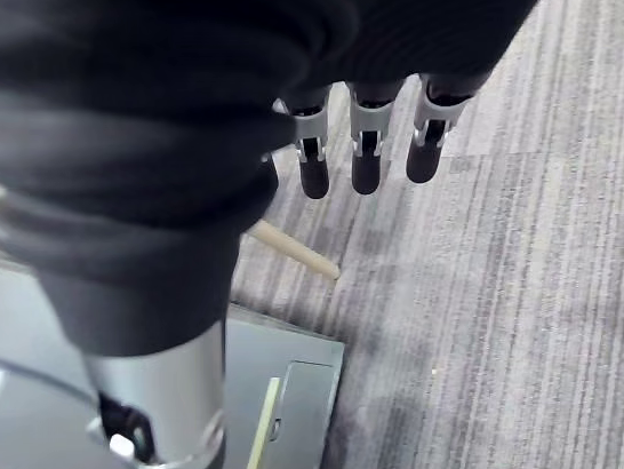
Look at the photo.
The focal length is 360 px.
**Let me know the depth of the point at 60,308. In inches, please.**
2.5 in

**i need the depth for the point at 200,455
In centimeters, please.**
8.6 cm

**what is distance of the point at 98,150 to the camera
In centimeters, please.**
4.7 cm

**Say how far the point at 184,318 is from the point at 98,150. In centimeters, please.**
3.3 cm

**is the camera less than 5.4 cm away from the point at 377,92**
no

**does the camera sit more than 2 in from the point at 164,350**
yes

